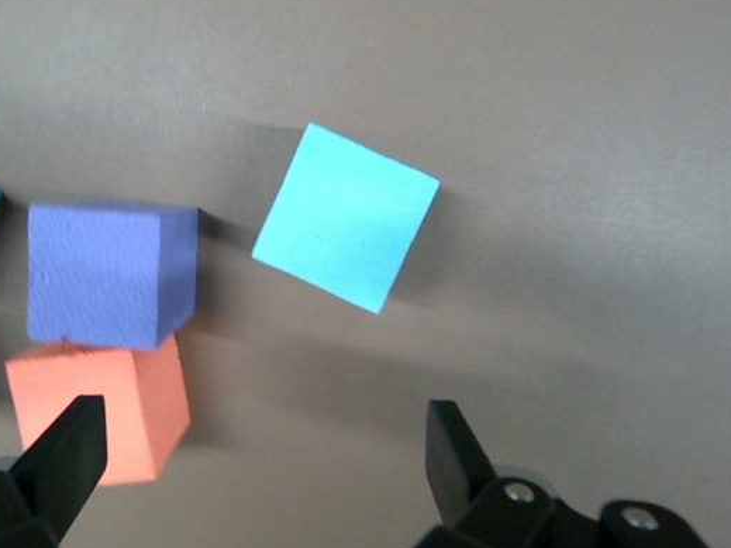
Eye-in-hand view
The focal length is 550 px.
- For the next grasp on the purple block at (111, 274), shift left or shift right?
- left
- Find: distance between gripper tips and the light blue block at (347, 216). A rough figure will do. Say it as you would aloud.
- four inches
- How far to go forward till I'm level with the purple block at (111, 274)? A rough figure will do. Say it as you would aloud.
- three inches
